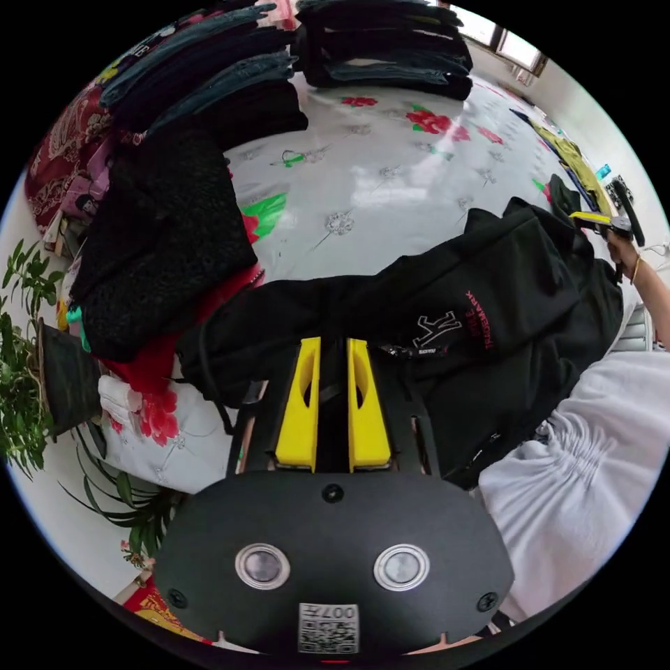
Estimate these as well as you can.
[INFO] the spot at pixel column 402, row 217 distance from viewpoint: 216 mm.
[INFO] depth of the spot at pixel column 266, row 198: 225 mm.
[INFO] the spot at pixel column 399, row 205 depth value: 217 mm.
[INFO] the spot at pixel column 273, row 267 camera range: 219 mm.
